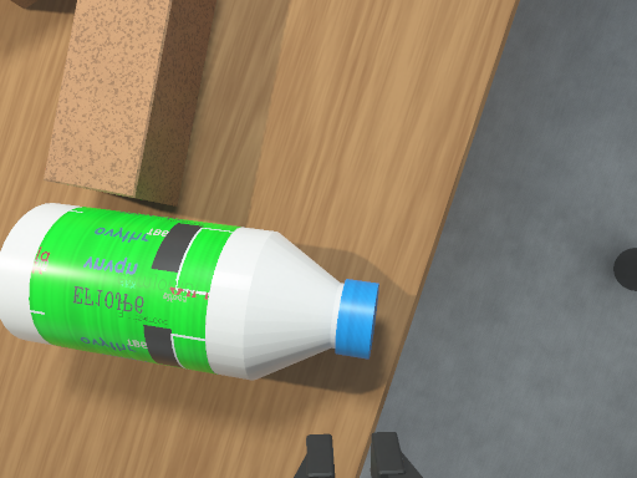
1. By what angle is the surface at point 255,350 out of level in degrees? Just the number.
42
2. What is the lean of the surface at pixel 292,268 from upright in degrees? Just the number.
34
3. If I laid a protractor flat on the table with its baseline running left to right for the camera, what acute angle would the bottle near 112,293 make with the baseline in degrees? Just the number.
7
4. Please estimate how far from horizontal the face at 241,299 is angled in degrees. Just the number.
9
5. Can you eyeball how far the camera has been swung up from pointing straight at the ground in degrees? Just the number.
9
